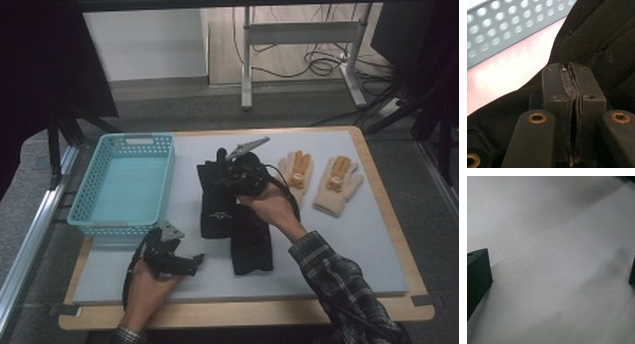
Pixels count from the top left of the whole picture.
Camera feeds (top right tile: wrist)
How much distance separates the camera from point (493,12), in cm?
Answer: approximately 22.1 cm
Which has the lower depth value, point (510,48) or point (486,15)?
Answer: point (486,15)
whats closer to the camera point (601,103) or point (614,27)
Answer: point (601,103)
